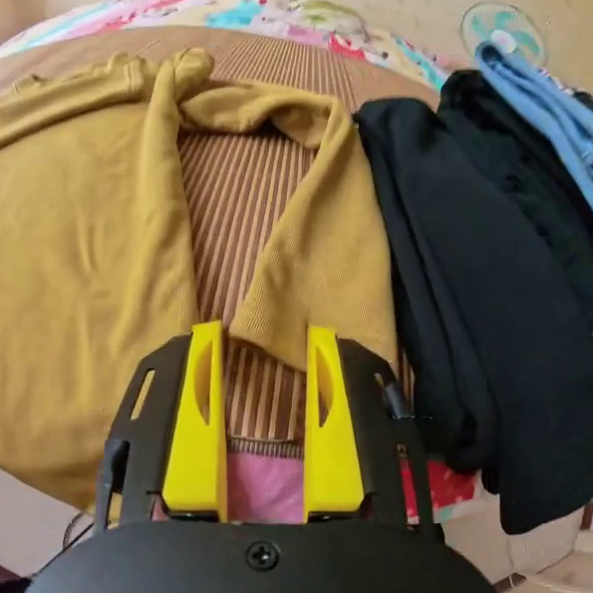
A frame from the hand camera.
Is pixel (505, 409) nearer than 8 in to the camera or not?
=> yes
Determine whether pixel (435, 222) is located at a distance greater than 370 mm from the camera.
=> no
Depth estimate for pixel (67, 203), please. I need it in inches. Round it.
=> 7 in
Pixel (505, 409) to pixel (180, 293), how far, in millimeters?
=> 194 mm
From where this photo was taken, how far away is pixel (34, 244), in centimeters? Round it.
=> 16 cm
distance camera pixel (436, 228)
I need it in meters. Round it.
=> 0.16 m
